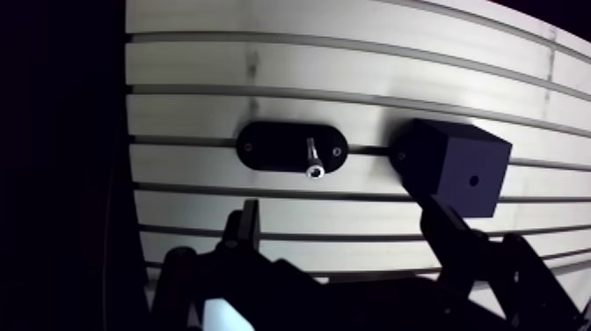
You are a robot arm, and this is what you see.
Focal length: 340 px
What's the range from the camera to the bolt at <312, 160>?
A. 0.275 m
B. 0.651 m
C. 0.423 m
A
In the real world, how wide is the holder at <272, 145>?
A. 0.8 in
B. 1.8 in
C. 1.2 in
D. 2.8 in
B
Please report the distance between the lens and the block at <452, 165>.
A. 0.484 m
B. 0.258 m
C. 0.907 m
B
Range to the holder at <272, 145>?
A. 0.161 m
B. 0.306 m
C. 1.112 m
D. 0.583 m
B
